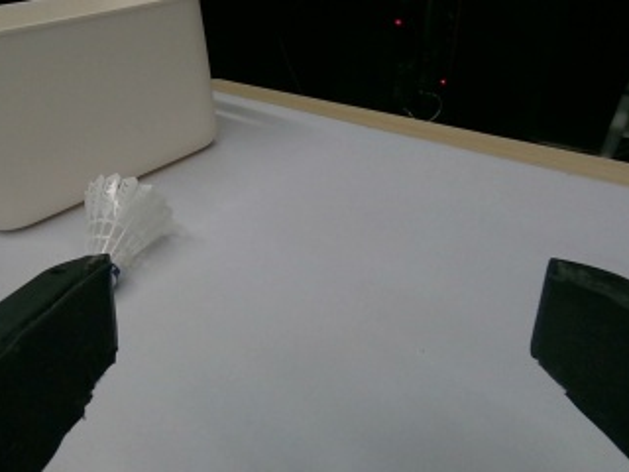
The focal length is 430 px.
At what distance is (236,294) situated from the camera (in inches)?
10.53

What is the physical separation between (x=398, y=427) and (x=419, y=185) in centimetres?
21.9

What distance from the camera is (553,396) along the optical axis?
0.201 meters

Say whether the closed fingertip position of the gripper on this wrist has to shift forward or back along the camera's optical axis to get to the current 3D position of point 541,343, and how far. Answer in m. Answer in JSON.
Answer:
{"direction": "back", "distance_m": 0.025}

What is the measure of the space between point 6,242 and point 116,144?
0.393 feet

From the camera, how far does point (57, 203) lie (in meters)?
0.341

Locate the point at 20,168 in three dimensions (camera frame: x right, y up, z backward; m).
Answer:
(-0.226, 0.052, -0.310)

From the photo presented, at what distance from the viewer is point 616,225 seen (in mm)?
307

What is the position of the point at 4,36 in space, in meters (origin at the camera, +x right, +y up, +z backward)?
(-0.208, 0.135, -0.270)

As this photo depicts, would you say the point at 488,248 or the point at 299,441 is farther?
the point at 488,248

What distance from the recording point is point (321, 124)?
48.4 cm

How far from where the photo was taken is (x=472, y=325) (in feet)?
0.776

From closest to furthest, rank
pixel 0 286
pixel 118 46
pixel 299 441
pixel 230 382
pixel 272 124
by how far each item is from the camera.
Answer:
pixel 299 441 → pixel 230 382 → pixel 0 286 → pixel 118 46 → pixel 272 124

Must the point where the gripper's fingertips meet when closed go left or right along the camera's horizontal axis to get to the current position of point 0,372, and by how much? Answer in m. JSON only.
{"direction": "left", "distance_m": 0.042}

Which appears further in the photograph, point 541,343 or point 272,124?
point 272,124

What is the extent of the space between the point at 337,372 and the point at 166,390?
8.7 cm

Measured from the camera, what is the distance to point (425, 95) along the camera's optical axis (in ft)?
5.214

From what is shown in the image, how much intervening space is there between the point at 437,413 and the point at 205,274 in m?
0.165

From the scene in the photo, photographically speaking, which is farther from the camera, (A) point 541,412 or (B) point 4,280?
(B) point 4,280

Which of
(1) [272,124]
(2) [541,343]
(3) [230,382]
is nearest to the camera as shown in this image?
(2) [541,343]

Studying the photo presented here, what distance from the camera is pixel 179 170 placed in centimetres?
41.3

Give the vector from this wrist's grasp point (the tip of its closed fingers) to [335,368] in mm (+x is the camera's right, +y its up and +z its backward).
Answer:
(10, -61, -106)

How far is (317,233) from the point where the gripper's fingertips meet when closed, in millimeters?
204

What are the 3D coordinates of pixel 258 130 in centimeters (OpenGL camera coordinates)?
(-6.4, 12.0, -48.3)

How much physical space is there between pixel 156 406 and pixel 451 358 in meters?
0.149

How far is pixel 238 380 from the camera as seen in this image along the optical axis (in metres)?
0.215
